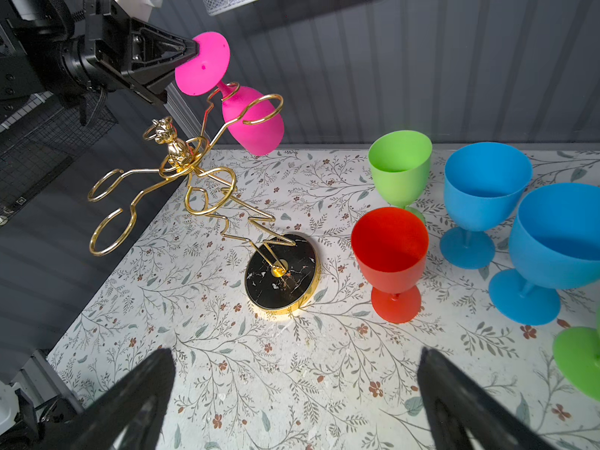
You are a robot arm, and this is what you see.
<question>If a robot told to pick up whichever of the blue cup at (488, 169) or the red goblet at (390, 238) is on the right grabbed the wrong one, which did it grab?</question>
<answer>the red goblet</answer>
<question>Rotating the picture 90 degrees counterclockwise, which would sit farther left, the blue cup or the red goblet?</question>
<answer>the blue cup</answer>
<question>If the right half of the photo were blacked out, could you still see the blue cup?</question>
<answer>no</answer>
